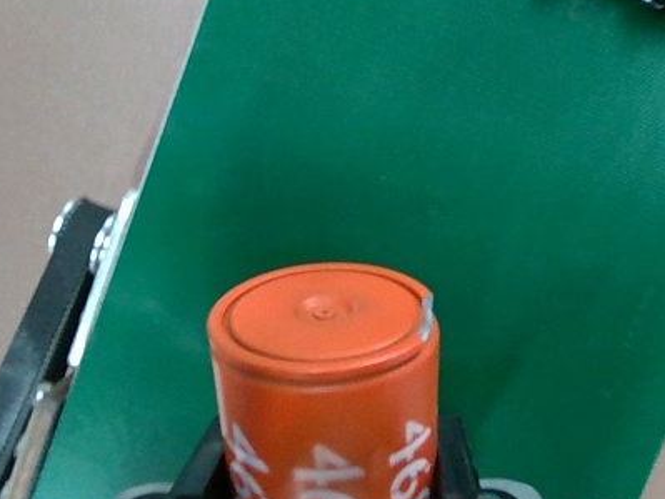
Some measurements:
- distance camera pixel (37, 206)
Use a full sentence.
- The photo places pixel (37, 206) at a depth of 23.4 centimeters.
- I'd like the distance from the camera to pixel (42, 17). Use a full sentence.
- Pixel (42, 17) lies at roughly 22.4 centimeters from the camera.
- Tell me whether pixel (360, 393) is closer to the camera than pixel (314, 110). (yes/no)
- yes
